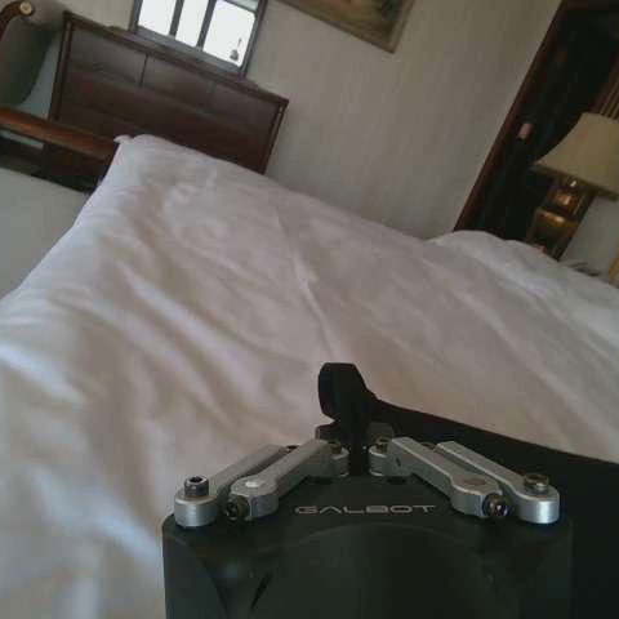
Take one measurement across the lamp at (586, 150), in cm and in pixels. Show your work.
True size ~ 31.2 cm
Edges: (576, 180), (599, 115)
Apparent size = sqrt((599 - 576)**2 + (180 - 115)**2) = 69 px
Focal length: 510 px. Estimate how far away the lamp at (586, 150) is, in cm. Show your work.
Depth = focal length * true size / apparent size = 510 * 31.2 / 69 = 230.6 cm
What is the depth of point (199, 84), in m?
2.671
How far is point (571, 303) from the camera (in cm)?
131.3
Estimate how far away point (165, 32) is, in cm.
292.3
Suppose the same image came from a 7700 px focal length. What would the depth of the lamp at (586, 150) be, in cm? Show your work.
Depth = focal length * true size / apparent size = 7700 * 31.2 / 69 = 3481.7 cm
